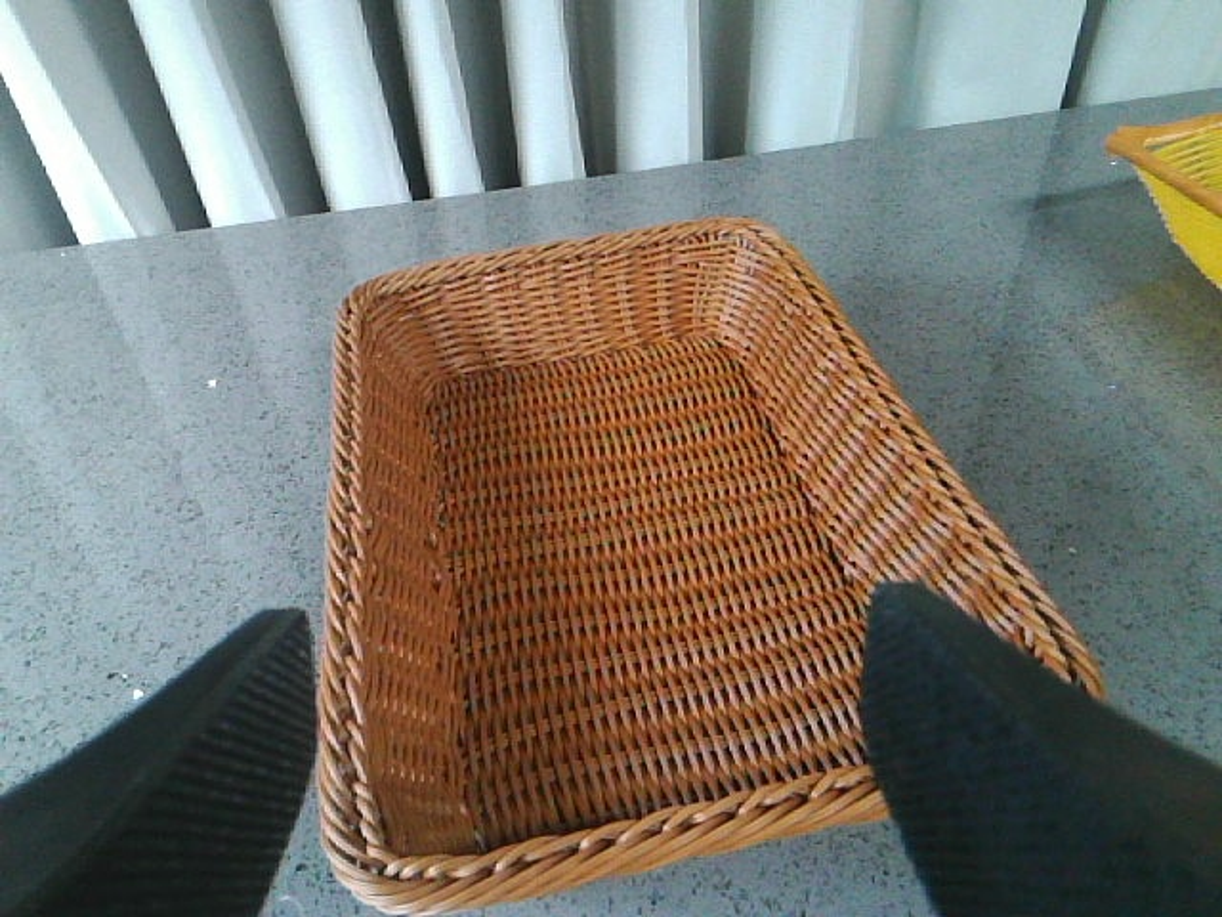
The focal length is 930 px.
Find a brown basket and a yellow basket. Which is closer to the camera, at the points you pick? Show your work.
Brown basket: at (634, 476), depth ≈ 45.1 cm
Yellow basket: at (1177, 157), depth ≈ 58.6 cm
Depths: 45.1 < 58.6
Closer to the camera: brown basket
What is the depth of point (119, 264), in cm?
66.1
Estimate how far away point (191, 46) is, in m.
0.617
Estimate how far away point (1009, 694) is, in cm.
8.0
